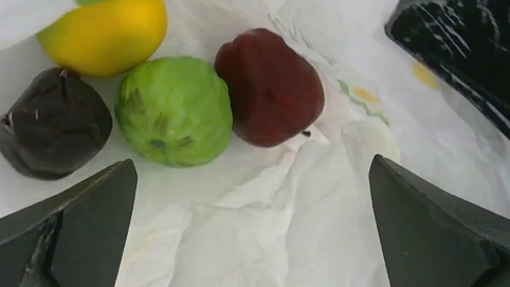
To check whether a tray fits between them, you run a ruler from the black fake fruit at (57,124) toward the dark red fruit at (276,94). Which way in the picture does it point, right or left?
Right

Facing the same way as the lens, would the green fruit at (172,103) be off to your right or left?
Left

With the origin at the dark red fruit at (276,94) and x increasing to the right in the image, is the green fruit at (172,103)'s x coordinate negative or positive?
Negative

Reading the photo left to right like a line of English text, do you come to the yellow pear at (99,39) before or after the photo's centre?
Before

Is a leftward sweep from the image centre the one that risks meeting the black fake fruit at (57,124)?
Yes

